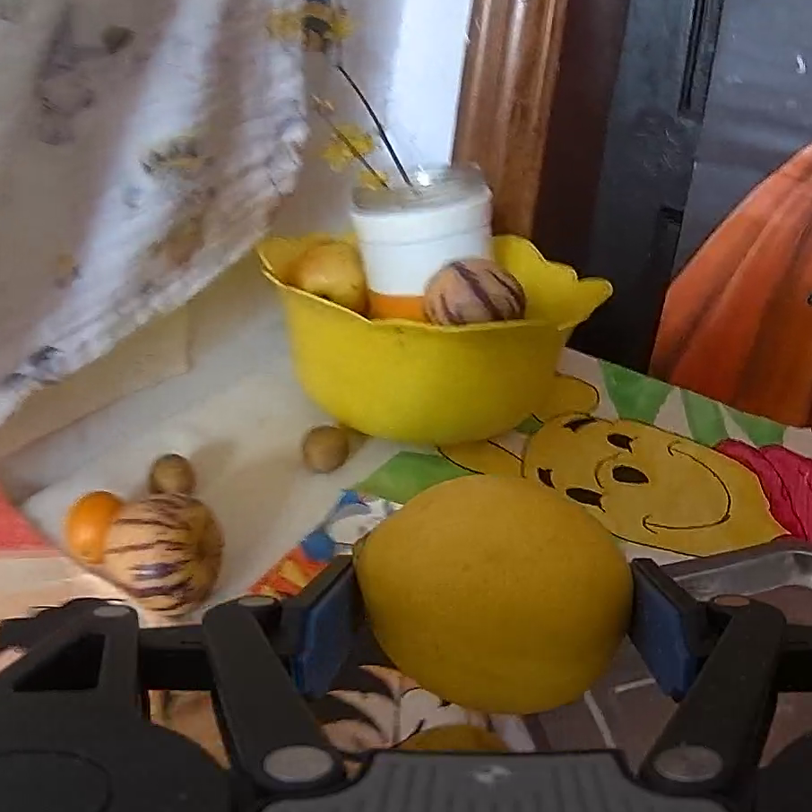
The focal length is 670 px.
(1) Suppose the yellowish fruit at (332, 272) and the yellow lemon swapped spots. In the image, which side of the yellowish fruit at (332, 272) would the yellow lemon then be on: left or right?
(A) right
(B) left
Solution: B
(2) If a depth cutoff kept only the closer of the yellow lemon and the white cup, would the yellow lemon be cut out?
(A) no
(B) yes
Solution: A
